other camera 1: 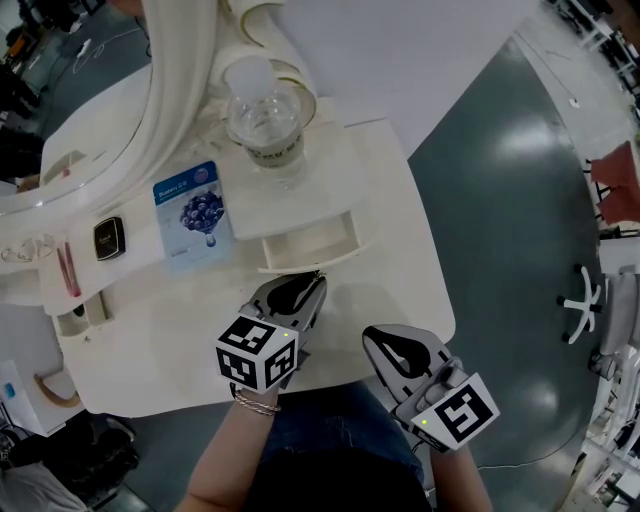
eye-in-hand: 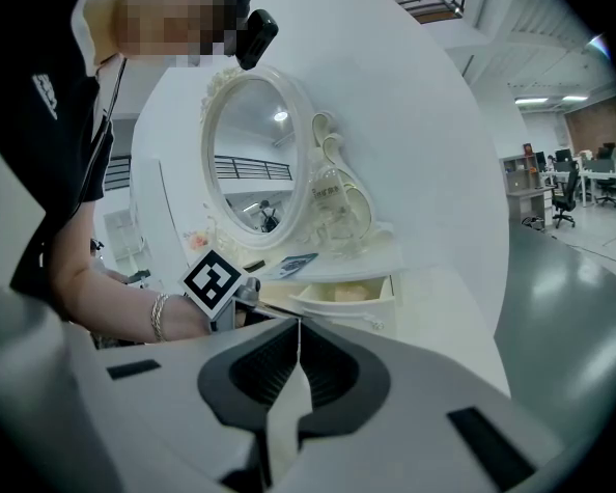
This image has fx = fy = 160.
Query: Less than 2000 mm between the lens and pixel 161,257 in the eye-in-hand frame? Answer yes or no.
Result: yes
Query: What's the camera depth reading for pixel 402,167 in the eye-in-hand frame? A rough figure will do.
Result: 284 mm
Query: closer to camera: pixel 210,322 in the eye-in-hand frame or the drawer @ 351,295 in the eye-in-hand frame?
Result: pixel 210,322 in the eye-in-hand frame
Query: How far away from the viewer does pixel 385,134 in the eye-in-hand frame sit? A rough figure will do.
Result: 273 mm
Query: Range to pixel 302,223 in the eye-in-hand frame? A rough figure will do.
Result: 412 mm
